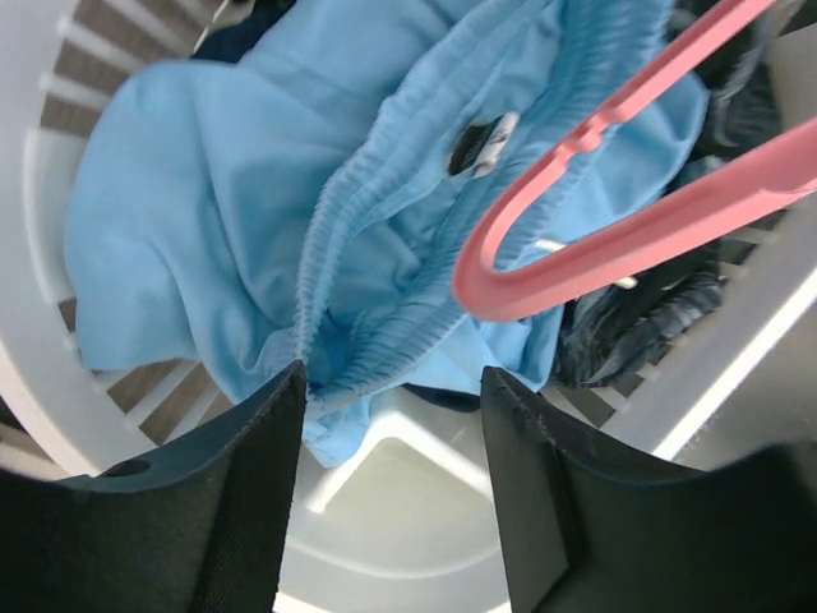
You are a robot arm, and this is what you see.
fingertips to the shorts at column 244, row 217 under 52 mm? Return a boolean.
false
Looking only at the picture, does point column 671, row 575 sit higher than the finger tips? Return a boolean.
false
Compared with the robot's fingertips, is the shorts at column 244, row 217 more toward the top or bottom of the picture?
top
